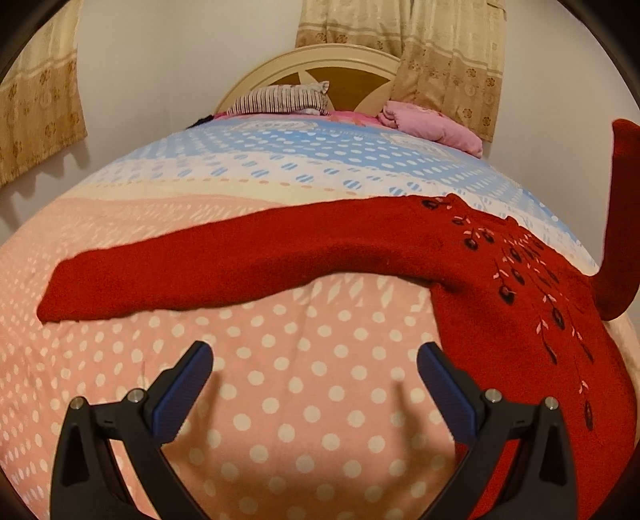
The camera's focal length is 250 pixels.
- I want to know how far the headboard at (320, 64) is from the camera. (Unit: inches) Answer in a sentence.
- The camera is separated from the headboard at (320, 64) by 48.0 inches.
- Let me check the distance from the pink pillow at (432, 124) to the headboard at (320, 64). (Unit: inches) Answer in a sentence.
- The pink pillow at (432, 124) and the headboard at (320, 64) sit about 35.2 inches from each other.
- More than 20 inches between the camera and the striped pillow at (279, 98)?
- yes
- What's the length of the vector from the striped pillow at (279, 98) to the small red knitted sweater at (520, 288) in inches? Answer in a sentence.
- The segment joining the striped pillow at (279, 98) and the small red knitted sweater at (520, 288) has a length of 60.4 inches.
- Can you tell how far the pink pillow at (432, 124) is from the camera in inches? Answer in a sentence.
- From where the picture was taken, the pink pillow at (432, 124) is about 38.8 inches away.
- Estimate how far from the lens the small red knitted sweater at (520, 288) is. (Unit: inches) Answer in a sentence.
- The small red knitted sweater at (520, 288) sits 8.0 inches from the camera.
- Does the camera see the point at (369, 259) at a greater distance than the point at (194, 212)?
- no
